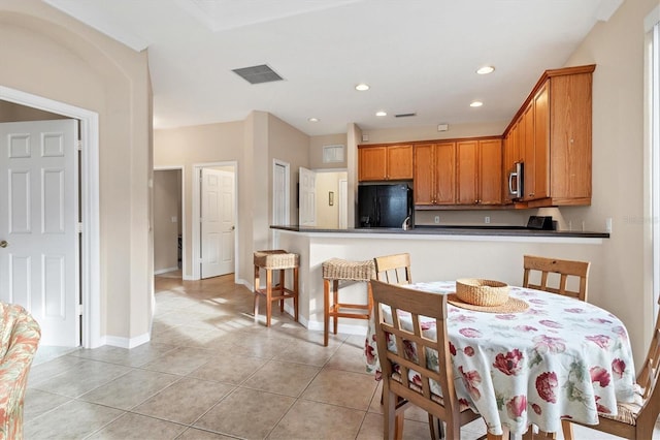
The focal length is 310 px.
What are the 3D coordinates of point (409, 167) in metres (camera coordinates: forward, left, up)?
(5.46, -1.39, 0.91)

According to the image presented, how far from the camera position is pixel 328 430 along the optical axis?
1.78 metres

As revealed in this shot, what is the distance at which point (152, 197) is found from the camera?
357 cm

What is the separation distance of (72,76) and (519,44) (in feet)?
13.1

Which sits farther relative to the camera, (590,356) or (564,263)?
(564,263)

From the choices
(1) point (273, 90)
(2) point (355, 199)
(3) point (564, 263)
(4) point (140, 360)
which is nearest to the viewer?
(3) point (564, 263)

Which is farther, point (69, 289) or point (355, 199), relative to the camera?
point (355, 199)

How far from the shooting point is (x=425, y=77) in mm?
3641

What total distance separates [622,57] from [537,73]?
1.46 meters

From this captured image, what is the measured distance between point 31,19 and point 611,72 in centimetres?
424

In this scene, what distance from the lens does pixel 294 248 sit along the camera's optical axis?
3750 mm

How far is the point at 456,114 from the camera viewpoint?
4.92 m

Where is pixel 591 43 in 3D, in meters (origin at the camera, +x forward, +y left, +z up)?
(2.69, -2.24, 1.51)

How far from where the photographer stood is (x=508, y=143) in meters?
4.68

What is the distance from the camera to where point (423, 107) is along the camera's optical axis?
15.2 ft

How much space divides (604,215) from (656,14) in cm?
133

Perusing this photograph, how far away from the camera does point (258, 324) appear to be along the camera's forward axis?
11.4 feet

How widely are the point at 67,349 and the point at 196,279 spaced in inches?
114

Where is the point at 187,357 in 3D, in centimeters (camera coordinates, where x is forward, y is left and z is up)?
(270, 123, -119)

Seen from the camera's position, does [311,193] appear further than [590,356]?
Yes

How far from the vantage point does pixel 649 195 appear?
1934 mm

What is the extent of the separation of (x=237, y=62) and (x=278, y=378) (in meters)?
3.05

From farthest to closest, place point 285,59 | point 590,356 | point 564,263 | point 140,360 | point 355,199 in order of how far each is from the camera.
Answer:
1. point 355,199
2. point 285,59
3. point 140,360
4. point 564,263
5. point 590,356
